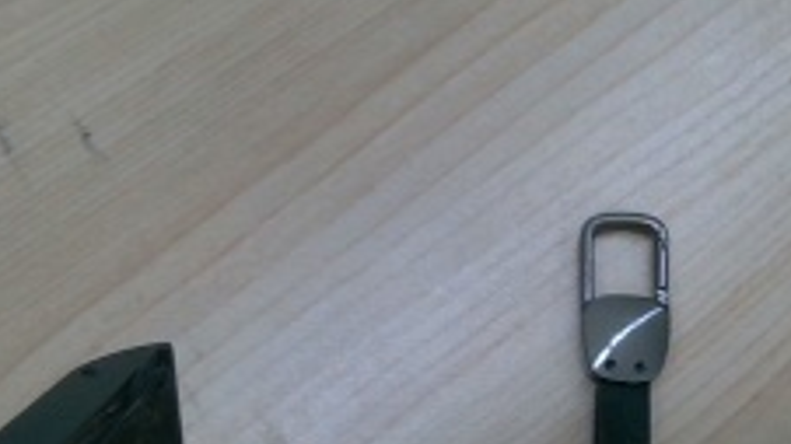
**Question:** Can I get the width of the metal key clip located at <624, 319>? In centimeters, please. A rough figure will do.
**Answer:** Best guess: 2 cm.

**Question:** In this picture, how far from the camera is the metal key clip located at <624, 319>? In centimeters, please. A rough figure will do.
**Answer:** Approximately 18 cm.

